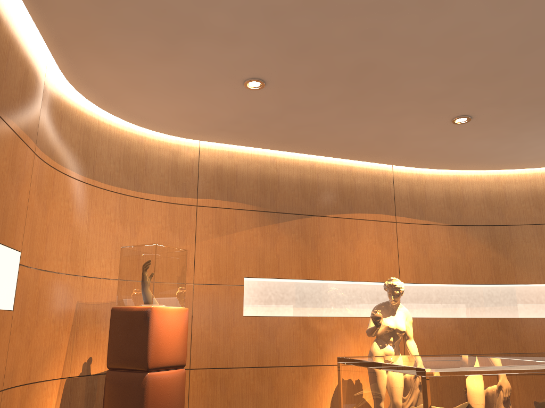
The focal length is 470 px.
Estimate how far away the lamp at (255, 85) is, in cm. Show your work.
Edge pixels: (243, 84), (265, 84)
Real span ≈ 17.7 cm
Apparent span = 265 - 243 = 22 px
Distance from the camera = focal length * real span / apparent span = 470 * 17.7 / 22 = 378.1 cm
